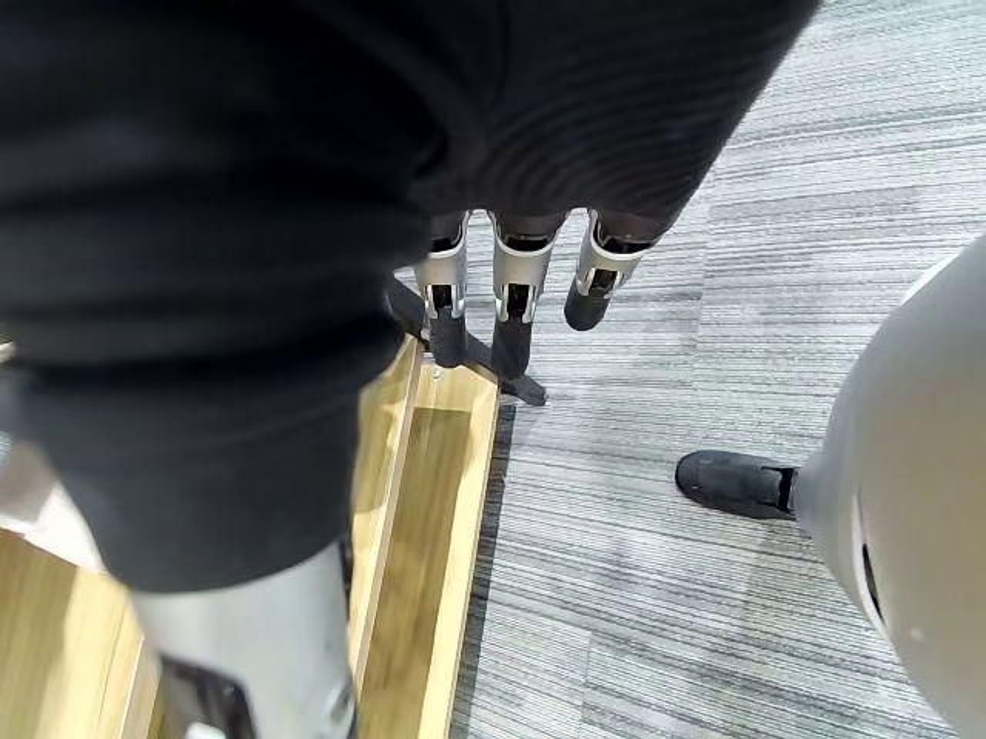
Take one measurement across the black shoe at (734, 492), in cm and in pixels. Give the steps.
Actual span: about 6.4 cm
Edge pixels: (731, 513), (740, 454)
Span in the image = sqrt((740 - 731)^2 + (513 - 454)^2) = 60 px
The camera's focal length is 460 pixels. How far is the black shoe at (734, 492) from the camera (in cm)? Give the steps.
Distance = focal length * actual span / span in the image = 460 * 6.4 / 60 = 49.1 cm
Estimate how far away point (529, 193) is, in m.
0.071
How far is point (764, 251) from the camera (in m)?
0.539
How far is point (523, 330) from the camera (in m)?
0.156
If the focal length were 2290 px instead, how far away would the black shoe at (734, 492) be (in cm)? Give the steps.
Distance = focal length * actual span / span in the image = 2290 * 6.4 / 60 = 244.3 cm
